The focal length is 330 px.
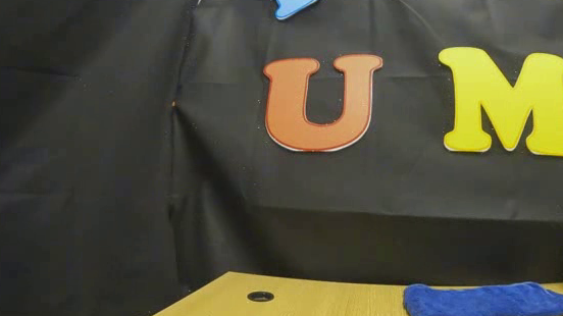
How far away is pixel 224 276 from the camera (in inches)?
27.88

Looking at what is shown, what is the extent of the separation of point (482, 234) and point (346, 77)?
54.0cm

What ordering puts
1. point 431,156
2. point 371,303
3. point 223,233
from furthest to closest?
point 223,233 → point 431,156 → point 371,303

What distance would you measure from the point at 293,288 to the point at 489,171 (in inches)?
20.51

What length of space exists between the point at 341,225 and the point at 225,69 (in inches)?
23.49

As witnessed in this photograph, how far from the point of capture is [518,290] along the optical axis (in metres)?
0.464

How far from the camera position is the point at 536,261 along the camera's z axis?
52.8 cm

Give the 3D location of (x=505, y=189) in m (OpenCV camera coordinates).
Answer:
(0.482, 0.057, 0.584)

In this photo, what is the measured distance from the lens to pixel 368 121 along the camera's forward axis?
752 millimetres

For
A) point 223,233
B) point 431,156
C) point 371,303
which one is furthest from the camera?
point 223,233

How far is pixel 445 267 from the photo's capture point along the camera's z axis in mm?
615

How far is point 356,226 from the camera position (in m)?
0.702

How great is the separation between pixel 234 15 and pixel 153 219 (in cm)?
74.9

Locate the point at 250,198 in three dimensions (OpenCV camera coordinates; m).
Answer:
(-0.079, 0.114, 0.814)

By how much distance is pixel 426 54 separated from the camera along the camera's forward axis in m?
0.726

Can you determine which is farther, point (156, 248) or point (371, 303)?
point (156, 248)

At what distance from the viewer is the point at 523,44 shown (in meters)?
0.610

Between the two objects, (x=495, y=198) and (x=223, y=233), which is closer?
(x=495, y=198)

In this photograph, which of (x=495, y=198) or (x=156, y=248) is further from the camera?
(x=156, y=248)

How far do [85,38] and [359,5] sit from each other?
752mm

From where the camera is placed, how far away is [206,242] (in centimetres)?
85.1

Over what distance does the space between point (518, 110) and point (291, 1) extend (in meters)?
0.740

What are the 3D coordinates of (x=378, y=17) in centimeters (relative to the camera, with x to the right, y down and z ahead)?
(25.7, -45.9, 81.4)
